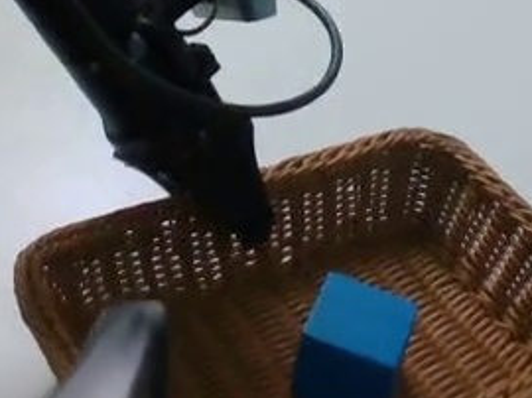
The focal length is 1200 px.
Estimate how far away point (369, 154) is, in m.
0.730
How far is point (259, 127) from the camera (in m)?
0.842
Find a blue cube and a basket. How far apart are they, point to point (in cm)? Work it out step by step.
Blue cube: at (357, 335), depth ≈ 61.2 cm
Basket: at (400, 209), depth ≈ 75.8 cm
Difference across the image ≈ 6.5 cm
Depth difference = 75.8 - 61.2 = 14.6 cm
Total distance = √(difference across the image² + depth difference²) = √(6.5² + 14.6²) = 16.0 cm
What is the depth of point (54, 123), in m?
0.817
